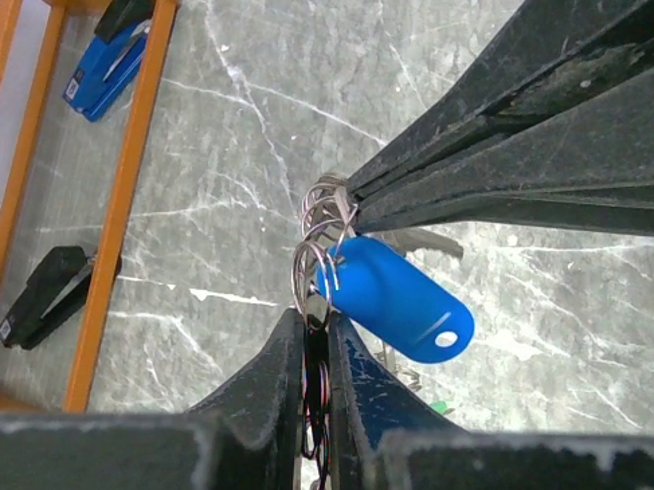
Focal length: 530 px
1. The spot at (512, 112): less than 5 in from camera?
yep
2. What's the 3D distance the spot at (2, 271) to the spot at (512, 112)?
~26.9 in
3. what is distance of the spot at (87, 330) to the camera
~21.2 in
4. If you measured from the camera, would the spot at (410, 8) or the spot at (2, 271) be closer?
the spot at (410, 8)
